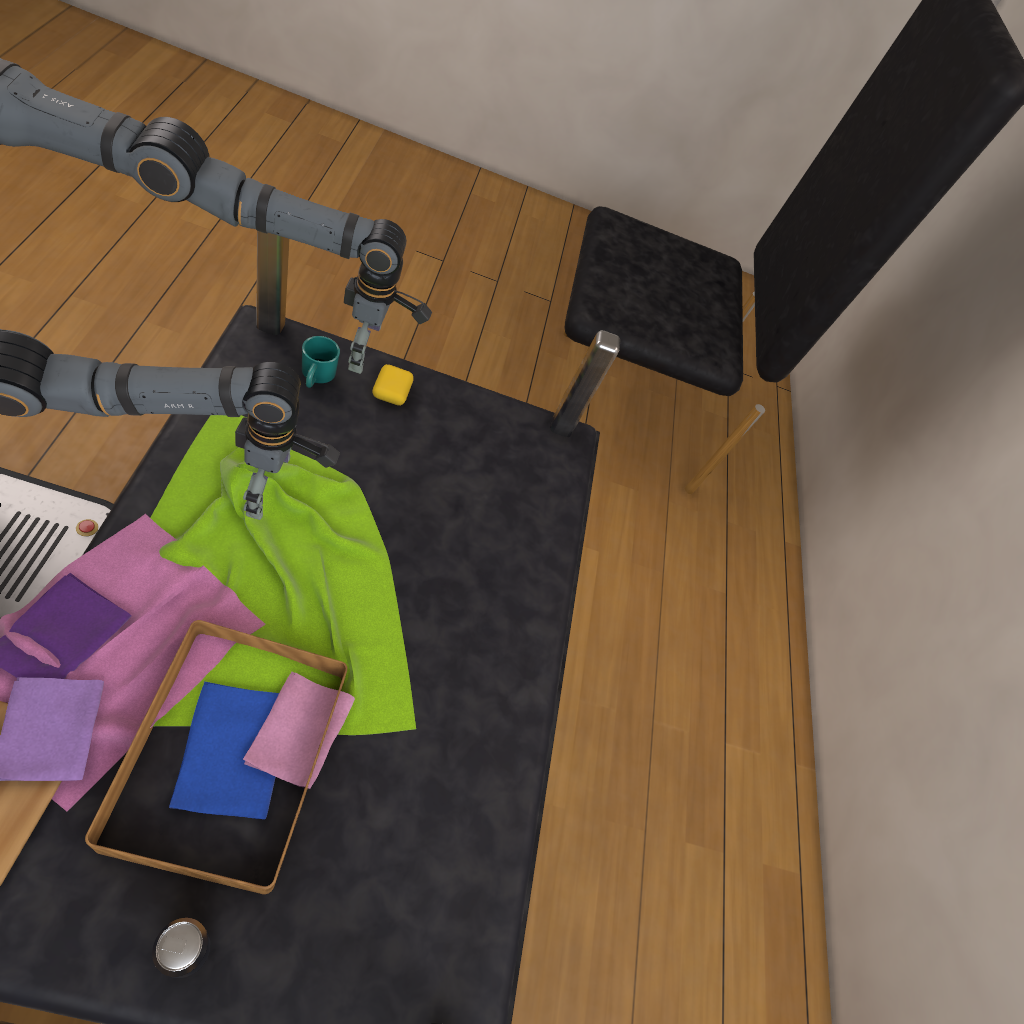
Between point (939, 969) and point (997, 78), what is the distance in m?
1.928

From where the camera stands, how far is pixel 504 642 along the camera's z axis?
1.286 metres

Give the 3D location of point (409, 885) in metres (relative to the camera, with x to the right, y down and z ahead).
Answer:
(-0.146, 0.532, 1.038)

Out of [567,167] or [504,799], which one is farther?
[567,167]

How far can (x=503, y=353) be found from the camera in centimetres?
285.5

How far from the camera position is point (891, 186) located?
69.88 inches

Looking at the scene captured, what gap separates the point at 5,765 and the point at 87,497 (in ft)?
3.245

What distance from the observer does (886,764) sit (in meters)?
1.986

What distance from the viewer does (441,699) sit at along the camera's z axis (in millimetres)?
1197

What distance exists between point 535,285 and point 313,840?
101.50 inches

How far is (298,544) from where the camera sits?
127.0cm

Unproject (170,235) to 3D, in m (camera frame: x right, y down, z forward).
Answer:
(-1.253, -1.015, 2.677)

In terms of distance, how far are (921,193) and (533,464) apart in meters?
1.126

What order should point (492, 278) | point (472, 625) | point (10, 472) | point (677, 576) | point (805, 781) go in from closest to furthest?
point (472, 625)
point (10, 472)
point (805, 781)
point (677, 576)
point (492, 278)

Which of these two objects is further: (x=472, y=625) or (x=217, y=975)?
(x=472, y=625)

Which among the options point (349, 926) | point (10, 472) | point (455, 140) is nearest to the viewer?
point (349, 926)

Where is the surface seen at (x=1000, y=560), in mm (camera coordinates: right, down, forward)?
(1228, 122, 1834)

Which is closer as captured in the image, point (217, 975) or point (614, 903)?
point (217, 975)

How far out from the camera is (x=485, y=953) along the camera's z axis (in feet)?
3.348

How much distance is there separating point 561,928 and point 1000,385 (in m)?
1.870

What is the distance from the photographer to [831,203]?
6.814 ft

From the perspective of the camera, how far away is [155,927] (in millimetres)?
929

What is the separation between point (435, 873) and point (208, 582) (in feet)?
1.885
